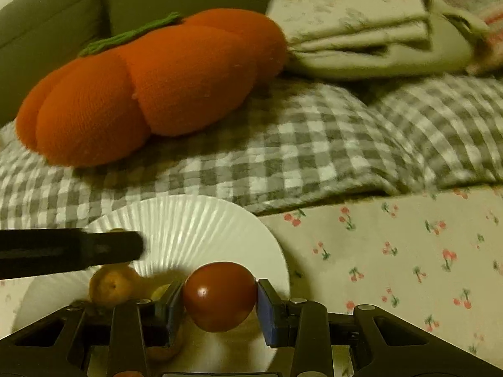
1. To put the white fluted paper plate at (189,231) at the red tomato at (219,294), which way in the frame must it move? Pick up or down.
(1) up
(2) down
(2)
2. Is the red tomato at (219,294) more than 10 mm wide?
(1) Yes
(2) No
(1)
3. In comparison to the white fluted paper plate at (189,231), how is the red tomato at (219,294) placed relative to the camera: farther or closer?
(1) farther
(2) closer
(2)
